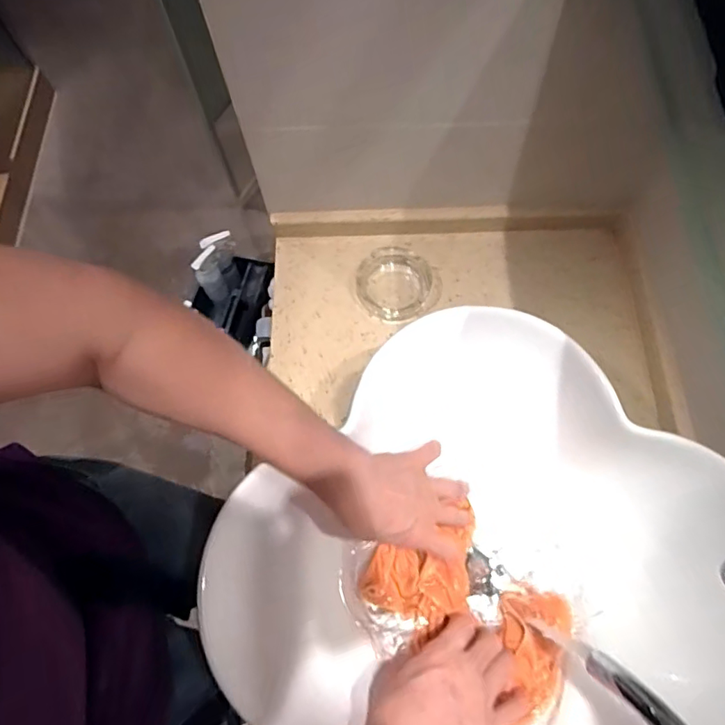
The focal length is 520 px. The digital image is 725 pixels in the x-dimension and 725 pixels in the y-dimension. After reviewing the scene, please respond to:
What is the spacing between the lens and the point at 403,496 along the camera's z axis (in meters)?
0.463

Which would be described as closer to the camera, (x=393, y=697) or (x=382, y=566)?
(x=393, y=697)

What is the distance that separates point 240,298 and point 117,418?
0.427 meters

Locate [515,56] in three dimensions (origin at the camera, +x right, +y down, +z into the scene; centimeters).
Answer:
(15.9, -31.8, 54.2)

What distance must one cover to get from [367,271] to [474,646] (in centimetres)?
49.0

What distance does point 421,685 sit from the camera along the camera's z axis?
42.8 centimetres

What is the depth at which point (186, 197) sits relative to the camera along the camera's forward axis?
1.643 m

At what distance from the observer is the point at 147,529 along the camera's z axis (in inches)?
19.07

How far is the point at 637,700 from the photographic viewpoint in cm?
35.5

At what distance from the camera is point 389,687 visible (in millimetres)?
440

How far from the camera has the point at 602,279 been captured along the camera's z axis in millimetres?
744

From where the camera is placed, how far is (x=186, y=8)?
3.986 ft

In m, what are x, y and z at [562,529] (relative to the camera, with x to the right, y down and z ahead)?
(0.213, 0.177, 0.554)

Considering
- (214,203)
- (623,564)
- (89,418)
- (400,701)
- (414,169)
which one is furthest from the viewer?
(214,203)

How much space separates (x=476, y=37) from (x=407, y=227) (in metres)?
0.291

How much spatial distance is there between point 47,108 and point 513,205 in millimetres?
1748

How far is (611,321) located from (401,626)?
1.604ft

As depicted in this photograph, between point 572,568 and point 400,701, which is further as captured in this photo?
point 572,568

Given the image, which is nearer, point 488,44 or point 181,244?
point 488,44

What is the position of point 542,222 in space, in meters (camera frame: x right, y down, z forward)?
(0.264, -0.205, 0.765)

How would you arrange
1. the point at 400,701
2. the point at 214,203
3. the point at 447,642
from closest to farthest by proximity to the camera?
the point at 400,701 < the point at 447,642 < the point at 214,203

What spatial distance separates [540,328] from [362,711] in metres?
0.396

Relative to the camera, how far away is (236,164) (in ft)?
5.085
